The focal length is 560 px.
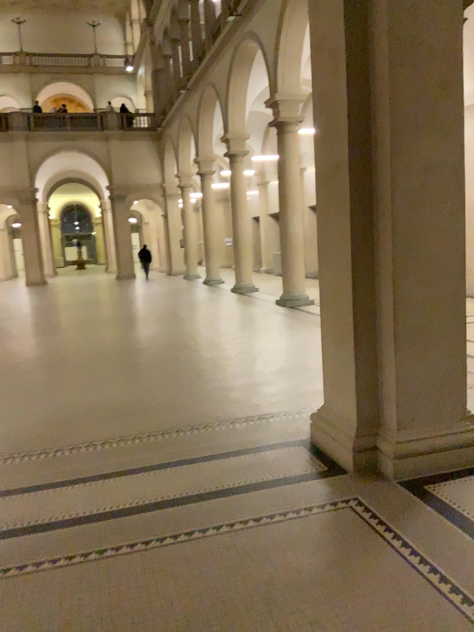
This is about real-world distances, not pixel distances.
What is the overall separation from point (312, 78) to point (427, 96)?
2.60ft

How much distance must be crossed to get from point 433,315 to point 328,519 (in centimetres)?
149

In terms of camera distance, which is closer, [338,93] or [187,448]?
[338,93]

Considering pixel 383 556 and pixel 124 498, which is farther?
pixel 124 498

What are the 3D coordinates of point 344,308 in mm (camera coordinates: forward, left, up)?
(3904, -754, 57)

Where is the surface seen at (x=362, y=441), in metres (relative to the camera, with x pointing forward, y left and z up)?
(3.83, -0.86, -0.86)

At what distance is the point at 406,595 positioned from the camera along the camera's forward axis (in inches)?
96.9

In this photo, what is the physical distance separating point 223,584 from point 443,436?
1892mm

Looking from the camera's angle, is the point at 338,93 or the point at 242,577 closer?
the point at 242,577

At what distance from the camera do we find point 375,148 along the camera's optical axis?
3.59 m

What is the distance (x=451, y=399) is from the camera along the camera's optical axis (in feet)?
12.4

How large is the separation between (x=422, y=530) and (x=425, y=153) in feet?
7.37

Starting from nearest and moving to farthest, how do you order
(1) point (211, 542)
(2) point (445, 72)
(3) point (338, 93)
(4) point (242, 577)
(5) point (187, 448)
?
(4) point (242, 577) → (1) point (211, 542) → (2) point (445, 72) → (3) point (338, 93) → (5) point (187, 448)

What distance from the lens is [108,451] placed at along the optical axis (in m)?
4.40

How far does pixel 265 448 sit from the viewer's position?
168 inches

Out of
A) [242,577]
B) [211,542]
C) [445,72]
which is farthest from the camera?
[445,72]

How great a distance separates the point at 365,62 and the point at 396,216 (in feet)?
3.32

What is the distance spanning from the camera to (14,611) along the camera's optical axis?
2.50 metres

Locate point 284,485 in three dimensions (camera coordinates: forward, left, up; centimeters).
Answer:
(364, -31, -111)

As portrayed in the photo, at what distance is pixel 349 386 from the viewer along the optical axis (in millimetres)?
3868

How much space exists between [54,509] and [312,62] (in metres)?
3.37

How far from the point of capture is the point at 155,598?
2556 mm

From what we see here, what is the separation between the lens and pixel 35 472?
407 centimetres
